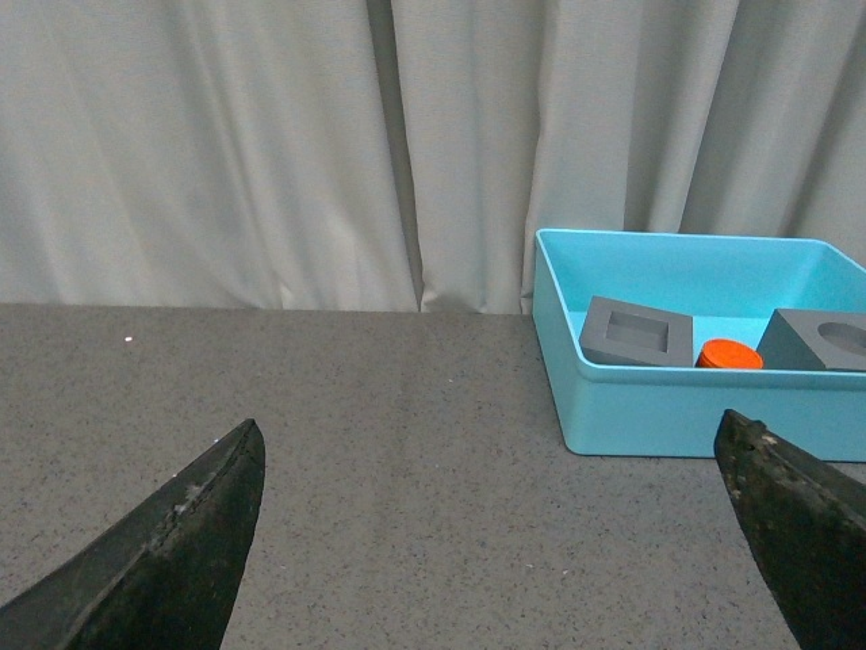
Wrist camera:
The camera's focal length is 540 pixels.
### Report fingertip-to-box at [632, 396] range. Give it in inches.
13.2

